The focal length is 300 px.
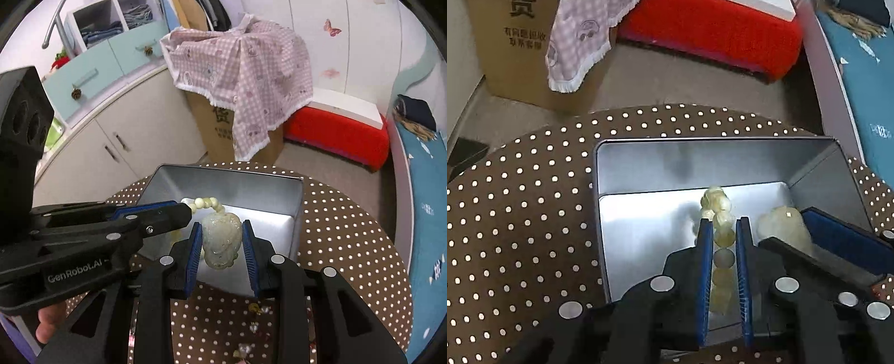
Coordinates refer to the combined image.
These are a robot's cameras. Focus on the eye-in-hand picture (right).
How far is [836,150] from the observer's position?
0.163 metres

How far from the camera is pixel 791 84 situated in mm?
1365

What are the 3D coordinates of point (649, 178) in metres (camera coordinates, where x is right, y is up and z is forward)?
(-0.013, 0.002, 0.174)

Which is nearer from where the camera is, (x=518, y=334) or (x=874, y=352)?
(x=874, y=352)

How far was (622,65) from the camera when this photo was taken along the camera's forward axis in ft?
3.910

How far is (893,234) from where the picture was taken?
0.116m

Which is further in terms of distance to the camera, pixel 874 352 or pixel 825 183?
pixel 825 183

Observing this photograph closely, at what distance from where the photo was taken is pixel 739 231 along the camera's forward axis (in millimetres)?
112

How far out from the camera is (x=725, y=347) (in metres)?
0.164

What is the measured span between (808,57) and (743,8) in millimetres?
346

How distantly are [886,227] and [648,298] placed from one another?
0.256m

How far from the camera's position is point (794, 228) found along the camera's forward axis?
13.2 cm

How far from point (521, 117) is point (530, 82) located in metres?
0.148

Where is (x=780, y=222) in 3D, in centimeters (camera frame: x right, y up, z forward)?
(5.1, -2.0, 13.2)

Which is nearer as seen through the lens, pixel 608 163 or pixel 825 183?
pixel 608 163

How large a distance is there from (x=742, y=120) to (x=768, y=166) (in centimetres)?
7.3

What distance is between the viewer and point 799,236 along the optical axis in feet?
0.435
